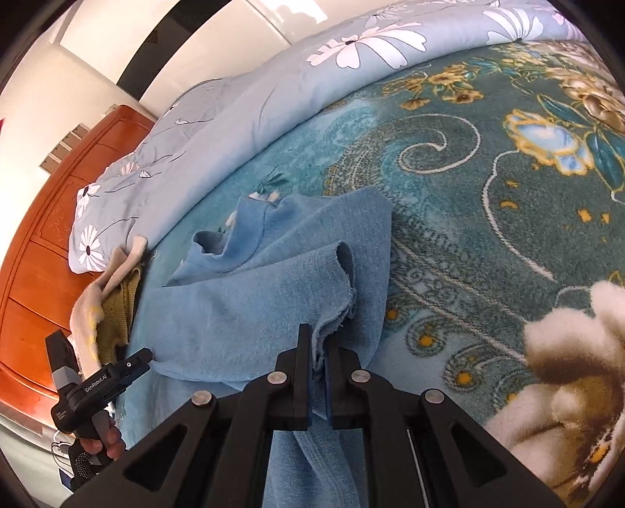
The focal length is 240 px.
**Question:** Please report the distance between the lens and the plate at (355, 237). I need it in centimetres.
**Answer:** no plate in this image

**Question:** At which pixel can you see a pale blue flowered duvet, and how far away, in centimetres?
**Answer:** (274, 90), 30.1 cm

